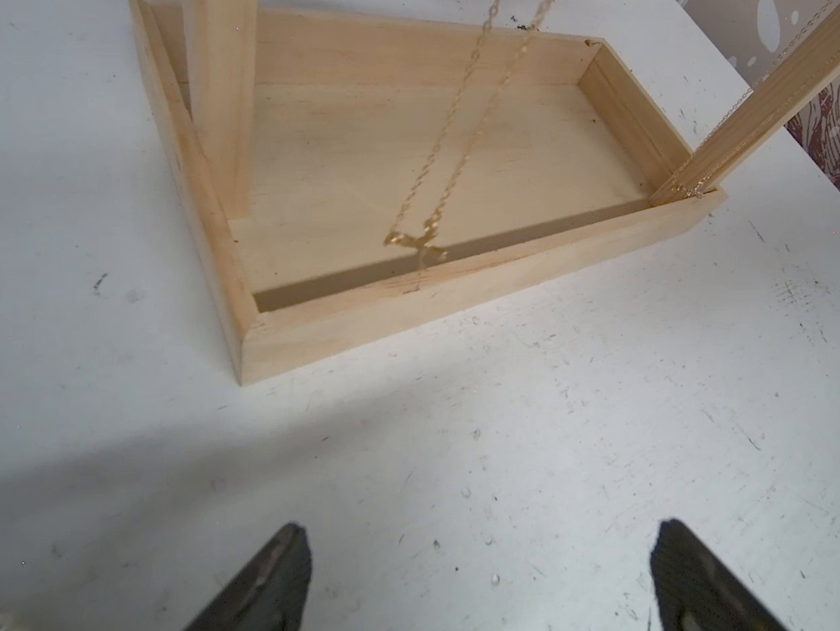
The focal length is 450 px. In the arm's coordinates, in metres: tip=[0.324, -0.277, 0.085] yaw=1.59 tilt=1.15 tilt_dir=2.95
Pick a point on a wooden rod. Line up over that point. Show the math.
Wooden rod: pixel (783, 96)
Spot straight below the gripper: (390, 578)
Error right in the picture ≈ 0.168 m
Error up in the picture ≈ 0.208 m
Picture right, in the arm's axes = (cos(yaw), sin(yaw)) = (cos(1.59), sin(1.59)) = (-0.019, 1.000)
Picture up, in the arm's axes = (-sin(yaw), cos(yaw)) = (-1.000, -0.019)
Move = error right · picture right + error up · picture up = 0.168 · (-0.019, 1.000) + 0.208 · (-1.000, -0.019) = (-0.211, 0.164) m
Target = tip + move = (0.324, -0.277) + (-0.211, 0.164) = (0.113, -0.113) m
Distance to move = √((-0.211)² + 0.164²) = 0.267 m
Lined up before the move (within 0.02 m)? 0.267 ≥ 0.02, so no
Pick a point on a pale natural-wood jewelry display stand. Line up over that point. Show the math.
Pale natural-wood jewelry display stand: pixel (298, 104)
Spot straight below the gripper: (390, 578)
Error right in the picture ≈ -0.072 m
Error up in the picture ≈ 0.192 m
Picture right, in the arm's axes = (cos(yaw), sin(yaw)) = (cos(1.59), sin(1.59)) = (-0.019, 1.000)
Picture up, in the arm's axes = (-sin(yaw), cos(yaw)) = (-1.000, -0.019)
Move = error right · picture right + error up · picture up = -0.072 · (-0.019, 1.000) + 0.192 · (-1.000, -0.019) = (-0.191, -0.076) m
Target = tip + move = (0.324, -0.277) + (-0.191, -0.076) = (0.133, -0.353) m
Distance to move = √((-0.191)² + (-0.076)²) = 0.206 m
Lined up before the move (within 0.02 m)? 0.206 ≥ 0.02, so no
